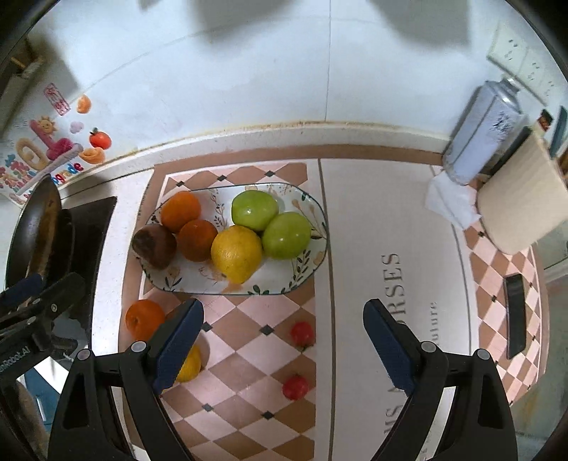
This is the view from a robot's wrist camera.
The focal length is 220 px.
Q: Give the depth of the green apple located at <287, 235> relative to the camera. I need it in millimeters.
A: Its depth is about 248 millimeters.
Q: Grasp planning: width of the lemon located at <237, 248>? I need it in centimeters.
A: Around 6.0 centimeters, I'd say.
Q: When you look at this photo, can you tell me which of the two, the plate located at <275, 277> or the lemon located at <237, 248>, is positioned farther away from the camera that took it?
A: That's the plate.
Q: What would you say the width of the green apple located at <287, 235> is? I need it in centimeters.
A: Around 5.5 centimeters across.
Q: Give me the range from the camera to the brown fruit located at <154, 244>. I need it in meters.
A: Looks like 0.247 meters.
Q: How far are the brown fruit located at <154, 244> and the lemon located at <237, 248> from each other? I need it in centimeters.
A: About 11.4 centimeters, straight-line.
